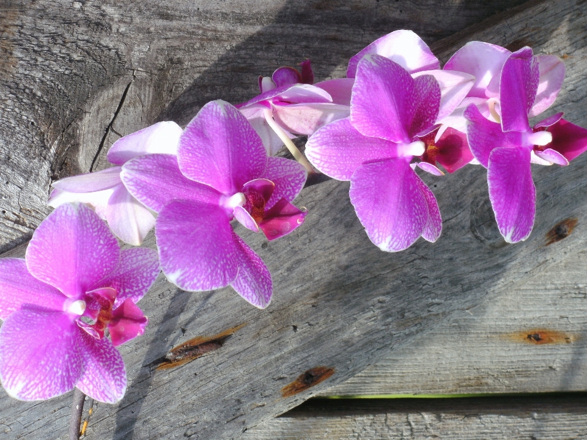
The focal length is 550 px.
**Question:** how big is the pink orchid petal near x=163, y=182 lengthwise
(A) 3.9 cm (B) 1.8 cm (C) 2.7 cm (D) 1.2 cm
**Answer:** A

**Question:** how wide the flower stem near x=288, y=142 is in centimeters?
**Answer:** 0.3 cm.

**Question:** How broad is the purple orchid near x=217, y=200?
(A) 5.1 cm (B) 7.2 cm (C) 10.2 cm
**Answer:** B

